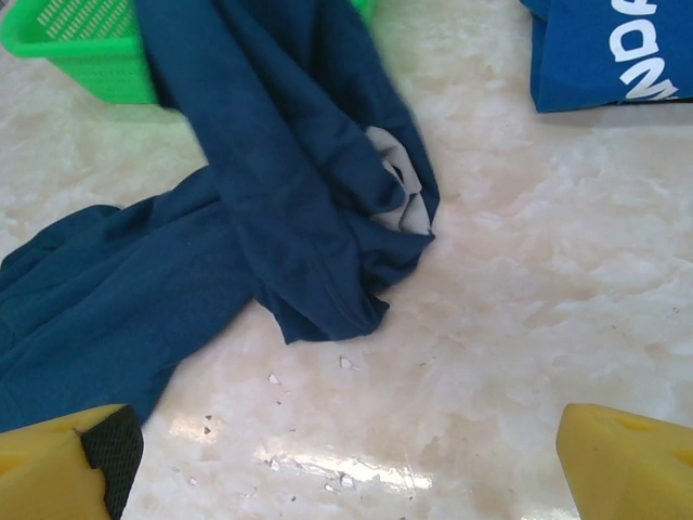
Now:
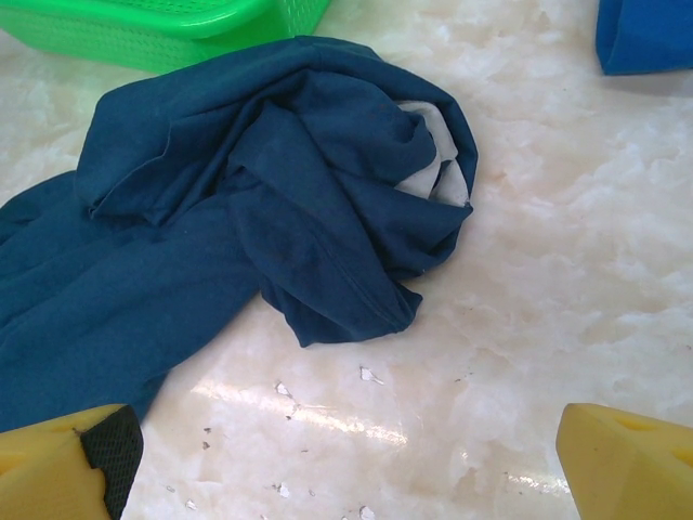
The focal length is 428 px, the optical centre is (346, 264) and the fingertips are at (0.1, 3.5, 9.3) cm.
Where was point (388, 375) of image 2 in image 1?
[363, 362]
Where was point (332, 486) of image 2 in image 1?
[316, 459]
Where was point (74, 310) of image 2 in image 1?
[93, 315]
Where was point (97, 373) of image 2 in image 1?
[113, 369]
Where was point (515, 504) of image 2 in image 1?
[473, 464]
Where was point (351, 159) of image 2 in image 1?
[336, 194]
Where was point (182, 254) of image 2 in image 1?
[187, 262]
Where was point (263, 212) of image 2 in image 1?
[261, 227]
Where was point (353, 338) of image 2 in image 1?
[330, 338]
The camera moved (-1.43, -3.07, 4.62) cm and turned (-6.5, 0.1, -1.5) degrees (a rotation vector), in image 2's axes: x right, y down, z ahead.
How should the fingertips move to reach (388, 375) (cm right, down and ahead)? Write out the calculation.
Match in image 1: (363, 362)
Lens distortion: small
Without the rotation = (363, 362) rotated by (6.5, -0.1, 1.5) degrees = (360, 312)
Parallax in y = 312 - 375 = -63 px
Pixels from centre = 312 - 264 = 48 px
Depth = (focal length × move down - pixels from centre × move ahead) / parallax = (428 × (-3.07) - 48 × 4.62) / (-63) = (-1313.96 - 221.76) / (-63) = -1535.72 / (-63) = 24.4 cm
Right of the camera = (x - centre x) × depth / focal length = (388 - 346) × 24.4 / 428 = 2.4 cm
Down from the camera = (y - centre y) × depth / focal length = (375 - 264) × 24.4 / 428 = 6.3 cm
From the fingertips = (right, down, depth) - fingertips = (2.4, 6.3, 24.4) - (0.1, 3.5, 9.3) = (2.3, 2.8, 15.1) cm
Between the fingers? no
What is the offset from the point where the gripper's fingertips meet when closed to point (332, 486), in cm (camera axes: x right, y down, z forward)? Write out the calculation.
Match in image 1: (316, 459)
Lens distortion: small
Without the rotation = (316, 459) rotated by (6.5, -0.1, 1.5) degrees = (312, 402)
Parallax in y = 402 - 486 = -84 px
Pixels from centre = 402 - 264 = 138 px
Depth = (focal length × move down - pixels from centre × move ahead) / parallax = (428 × (-3.07) - 138 × 4.62) / (-84) = (-1313.96 - 637.56) / (-84) = -1951.52 / (-84) = 23.2 cm
Right of the camera ≈ -0.8 cm
Down from the camera ≈ 12.2 cm
From the fingertips = (right, down, depth) - fingertips = (-0.8, 12.2, 23.2) - (0.1, 3.5, 9.3) = (-0.9, 8.7, 13.9) cm
Between the fingers? no
